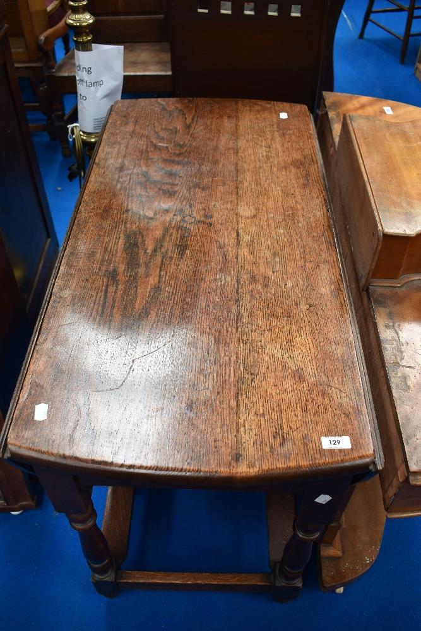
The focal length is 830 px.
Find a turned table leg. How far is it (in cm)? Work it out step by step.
Pixel: (83, 525)
Edges: (52, 469), (115, 594)
Size in pixels = √((115 − 52)² + (594 − 469)²) = 140 px
True size ≈ 28.6 cm
Distance from the camera = focal length × true size / size in pixels = 830 × 28.6 / 140 = 169.6 cm
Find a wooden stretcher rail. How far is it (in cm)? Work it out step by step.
Pixel: (193, 581)
Edges: (116, 580), (271, 582)
Size in pixels = √((271 − 116)² + (582 − 580)²) = 155 px
True size ≈ 36.4 cm
Distance from the camera = focal length × true size / size in pixels = 830 × 36.4 / 155 = 194.9 cm
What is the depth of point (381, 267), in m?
1.823
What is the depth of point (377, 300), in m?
1.826
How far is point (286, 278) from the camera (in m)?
1.763
